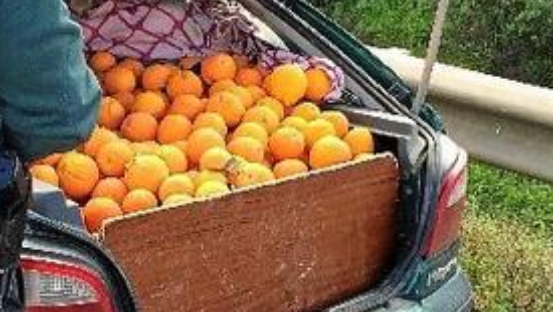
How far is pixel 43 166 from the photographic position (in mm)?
3018

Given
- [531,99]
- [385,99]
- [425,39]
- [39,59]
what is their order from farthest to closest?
[425,39] > [531,99] > [385,99] > [39,59]

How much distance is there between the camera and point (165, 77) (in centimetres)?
358

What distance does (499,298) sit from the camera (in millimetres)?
3886

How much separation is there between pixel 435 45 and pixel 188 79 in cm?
75

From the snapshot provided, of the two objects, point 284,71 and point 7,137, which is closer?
point 7,137

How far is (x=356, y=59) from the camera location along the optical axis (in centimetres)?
371

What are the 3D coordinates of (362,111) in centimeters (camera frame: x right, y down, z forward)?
(25, -13, 349)

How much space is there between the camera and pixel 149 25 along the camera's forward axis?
3.73m

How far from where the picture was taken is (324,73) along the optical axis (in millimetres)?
3617

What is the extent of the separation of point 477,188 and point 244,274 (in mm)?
3567

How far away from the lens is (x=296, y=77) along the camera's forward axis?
3542 millimetres

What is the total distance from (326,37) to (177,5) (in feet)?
1.69

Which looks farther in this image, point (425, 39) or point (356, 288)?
point (425, 39)

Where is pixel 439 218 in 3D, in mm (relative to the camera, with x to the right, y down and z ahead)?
(426, 164, 3126)

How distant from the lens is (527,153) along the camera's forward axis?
4373 millimetres

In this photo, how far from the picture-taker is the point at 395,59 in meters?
5.13

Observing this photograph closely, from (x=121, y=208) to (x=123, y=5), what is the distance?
3.39ft

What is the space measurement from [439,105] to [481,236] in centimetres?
62

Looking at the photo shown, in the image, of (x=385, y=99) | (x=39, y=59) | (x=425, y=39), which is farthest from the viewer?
(x=425, y=39)

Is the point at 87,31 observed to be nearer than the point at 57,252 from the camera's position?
No

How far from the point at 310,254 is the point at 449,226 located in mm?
434

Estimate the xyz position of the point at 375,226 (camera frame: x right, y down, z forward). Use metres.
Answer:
(0.26, 0.19, 3.15)
